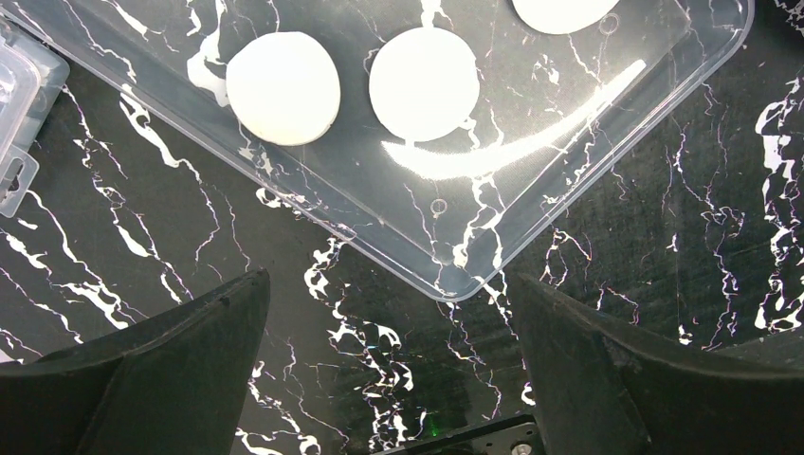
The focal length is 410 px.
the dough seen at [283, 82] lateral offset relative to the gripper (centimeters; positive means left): 5.8
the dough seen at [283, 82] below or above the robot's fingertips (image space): above
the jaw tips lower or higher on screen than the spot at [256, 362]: higher
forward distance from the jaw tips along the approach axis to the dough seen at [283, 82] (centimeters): 12.2
